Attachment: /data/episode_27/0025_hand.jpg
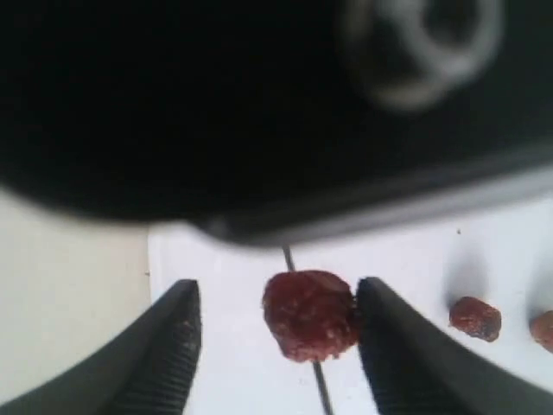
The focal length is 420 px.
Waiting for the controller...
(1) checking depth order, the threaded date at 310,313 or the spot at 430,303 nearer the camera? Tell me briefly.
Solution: the threaded date at 310,313
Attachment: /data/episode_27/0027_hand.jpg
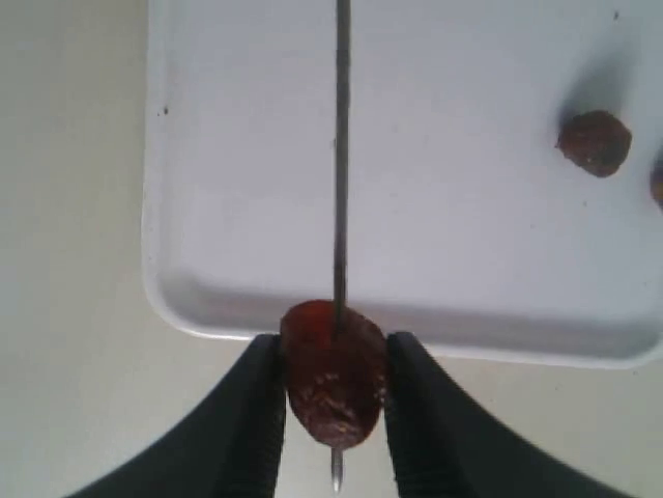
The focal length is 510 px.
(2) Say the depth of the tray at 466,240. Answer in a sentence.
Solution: The depth is 23.8 cm.
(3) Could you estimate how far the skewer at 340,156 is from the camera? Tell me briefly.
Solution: About 22.0 cm.
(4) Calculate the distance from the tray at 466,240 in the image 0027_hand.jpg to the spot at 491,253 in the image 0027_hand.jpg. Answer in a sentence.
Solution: They're about 1.4 cm apart.
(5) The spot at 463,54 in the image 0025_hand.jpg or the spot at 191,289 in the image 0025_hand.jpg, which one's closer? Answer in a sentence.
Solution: That's the spot at 191,289 in the image 0025_hand.jpg.
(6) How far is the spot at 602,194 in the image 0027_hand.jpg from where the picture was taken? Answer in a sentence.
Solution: It's roughly 23.8 cm from the lens.
